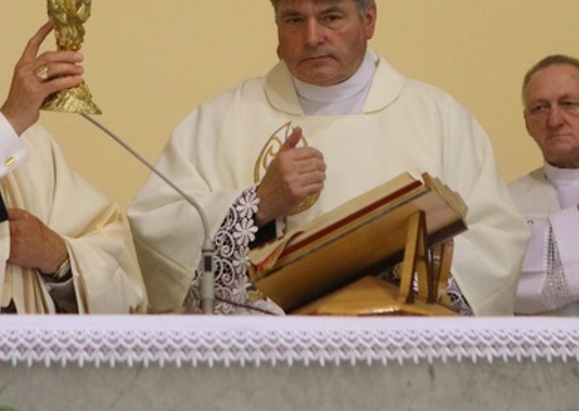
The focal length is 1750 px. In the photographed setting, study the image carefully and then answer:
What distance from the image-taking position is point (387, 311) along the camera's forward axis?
12.0ft

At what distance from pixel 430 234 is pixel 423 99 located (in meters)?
1.31

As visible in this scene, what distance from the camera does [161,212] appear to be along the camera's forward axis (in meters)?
4.70

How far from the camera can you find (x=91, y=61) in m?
6.37

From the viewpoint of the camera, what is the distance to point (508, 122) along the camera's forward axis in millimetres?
6663

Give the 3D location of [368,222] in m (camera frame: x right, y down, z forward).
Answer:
(0.17, 0.04, 3.66)

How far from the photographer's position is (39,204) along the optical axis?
4.63 m

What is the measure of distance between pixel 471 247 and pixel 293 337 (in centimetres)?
165

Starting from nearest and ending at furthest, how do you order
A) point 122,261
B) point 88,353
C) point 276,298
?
point 88,353 → point 276,298 → point 122,261

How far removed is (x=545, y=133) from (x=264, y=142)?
4.73 feet

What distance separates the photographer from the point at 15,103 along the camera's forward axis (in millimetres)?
4125

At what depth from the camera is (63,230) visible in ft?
15.2

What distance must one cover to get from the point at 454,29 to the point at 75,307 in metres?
2.63

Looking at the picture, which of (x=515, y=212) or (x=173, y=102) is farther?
(x=173, y=102)

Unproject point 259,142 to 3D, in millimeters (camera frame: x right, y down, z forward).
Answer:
(-84, -178, 4929)

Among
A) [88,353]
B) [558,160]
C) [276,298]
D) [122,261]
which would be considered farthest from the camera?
[558,160]

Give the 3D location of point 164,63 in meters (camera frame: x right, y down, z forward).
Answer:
(-0.46, -0.52, 6.41)

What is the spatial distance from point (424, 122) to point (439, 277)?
117cm

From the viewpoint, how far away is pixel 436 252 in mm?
3953

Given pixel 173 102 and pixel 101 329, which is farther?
pixel 173 102

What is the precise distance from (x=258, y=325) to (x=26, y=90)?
1.24 m

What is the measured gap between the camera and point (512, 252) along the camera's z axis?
4.76 metres

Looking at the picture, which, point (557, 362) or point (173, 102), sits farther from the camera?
point (173, 102)
